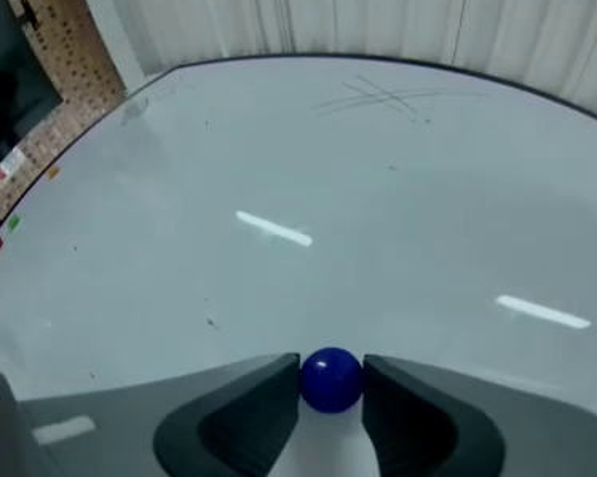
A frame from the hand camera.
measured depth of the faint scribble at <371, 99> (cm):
26.4
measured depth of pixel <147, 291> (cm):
16.0
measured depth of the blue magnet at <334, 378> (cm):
9.6
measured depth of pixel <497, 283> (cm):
11.5
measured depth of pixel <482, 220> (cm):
14.0
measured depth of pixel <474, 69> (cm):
111.8
